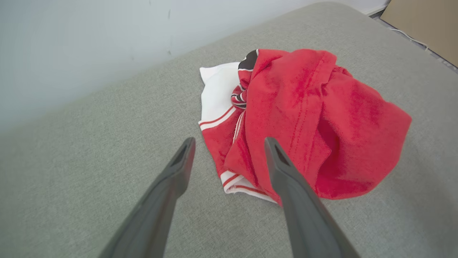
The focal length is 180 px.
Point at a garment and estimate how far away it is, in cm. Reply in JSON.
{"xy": [299, 102], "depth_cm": 15.0}
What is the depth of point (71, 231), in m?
0.168
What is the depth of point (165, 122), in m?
0.234
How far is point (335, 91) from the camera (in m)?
0.154
